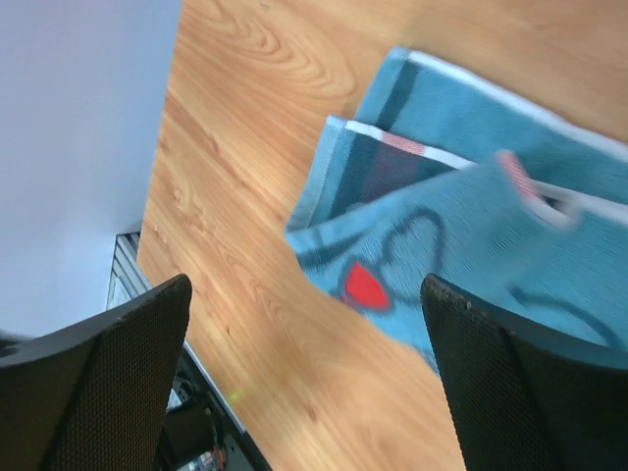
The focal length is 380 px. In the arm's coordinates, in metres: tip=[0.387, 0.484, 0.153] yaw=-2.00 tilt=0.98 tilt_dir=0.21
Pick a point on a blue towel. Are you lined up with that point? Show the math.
Blue towel: pixel (395, 208)
Where the gripper would land if lowered straight down: (392, 259)
Error right in the picture ≈ -0.005 m
Error up in the picture ≈ 0.025 m
Picture right, in the arm's axes = (cos(yaw), sin(yaw)) = (cos(-2.00), sin(-2.00)) = (-0.416, -0.909)
Picture up, in the arm's axes = (-sin(yaw), cos(yaw)) = (0.909, -0.416)
Move = error right * picture right + error up * picture up = -0.005 * (-0.416, -0.909) + 0.025 * (0.909, -0.416) = (0.025, -0.006) m
Target = tip + move = (0.387, 0.484) + (0.025, -0.006) = (0.412, 0.478) m
Length of the move = sqrt(0.025^2 + (-0.006)^2) = 0.026 m
Lined up (within 0.02 m)? 0.026 >= 0.02, so no
